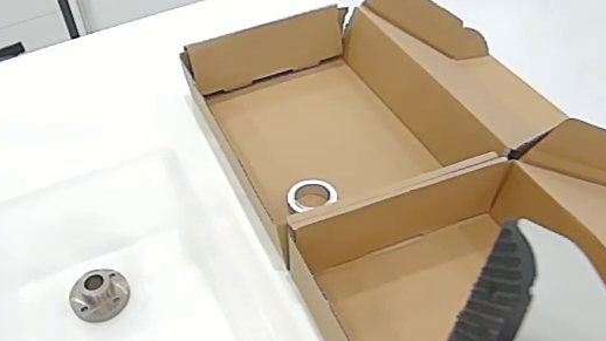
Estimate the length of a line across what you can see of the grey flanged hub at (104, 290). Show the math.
Real span ≈ 5.4 cm
Endpoints: (78, 317), (121, 274)
Span in the image = √((121 - 78)² + (317 - 274)²) = 61 px
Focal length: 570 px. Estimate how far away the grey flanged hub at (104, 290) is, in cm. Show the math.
Depth = focal length · real span / span in the image = 570 · 5.4 / 61 = 50.5 cm
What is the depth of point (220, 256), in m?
0.545
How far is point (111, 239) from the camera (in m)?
0.576
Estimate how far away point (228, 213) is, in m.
0.577
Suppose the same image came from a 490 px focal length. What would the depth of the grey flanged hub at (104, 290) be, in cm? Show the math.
Depth = focal length · real span / span in the image = 490 · 5.4 / 61 = 43.4 cm
